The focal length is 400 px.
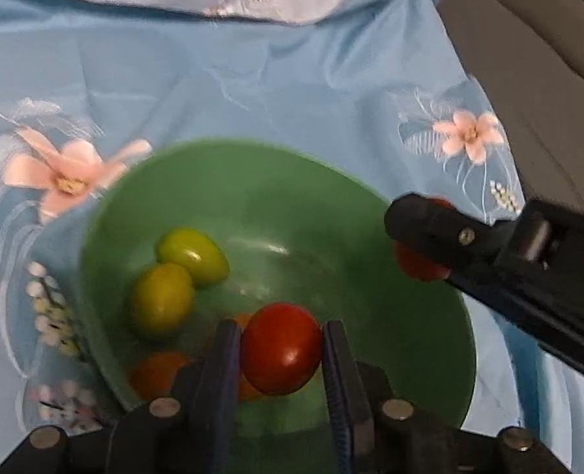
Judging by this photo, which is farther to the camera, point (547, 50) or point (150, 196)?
point (547, 50)

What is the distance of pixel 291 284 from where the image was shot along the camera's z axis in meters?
0.27

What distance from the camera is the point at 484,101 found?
57.7 centimetres

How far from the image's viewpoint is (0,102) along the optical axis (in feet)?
0.84

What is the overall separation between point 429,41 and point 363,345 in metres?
0.57

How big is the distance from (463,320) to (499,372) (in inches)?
5.05

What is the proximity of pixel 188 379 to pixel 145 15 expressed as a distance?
1.630ft

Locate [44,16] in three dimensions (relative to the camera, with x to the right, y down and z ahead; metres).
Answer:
(-0.304, -0.271, 0.366)

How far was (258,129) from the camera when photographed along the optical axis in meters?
0.40

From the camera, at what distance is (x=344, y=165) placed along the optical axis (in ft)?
1.44

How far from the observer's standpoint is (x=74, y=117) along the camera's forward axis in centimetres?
28.1

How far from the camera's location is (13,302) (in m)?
0.17

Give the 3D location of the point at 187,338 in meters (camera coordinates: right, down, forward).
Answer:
(-0.058, 0.057, 0.213)

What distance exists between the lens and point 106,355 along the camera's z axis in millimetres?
117

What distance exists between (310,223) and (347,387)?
0.638 feet

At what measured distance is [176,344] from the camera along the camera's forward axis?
20.7cm

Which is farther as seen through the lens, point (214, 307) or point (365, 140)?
point (365, 140)

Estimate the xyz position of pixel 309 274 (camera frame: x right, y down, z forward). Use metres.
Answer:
(0.012, 0.026, 0.282)

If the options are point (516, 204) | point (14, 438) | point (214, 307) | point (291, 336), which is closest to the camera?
point (291, 336)

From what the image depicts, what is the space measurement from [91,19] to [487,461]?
1.799ft

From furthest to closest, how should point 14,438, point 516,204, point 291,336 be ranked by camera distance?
point 516,204, point 14,438, point 291,336

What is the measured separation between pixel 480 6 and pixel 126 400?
912 millimetres
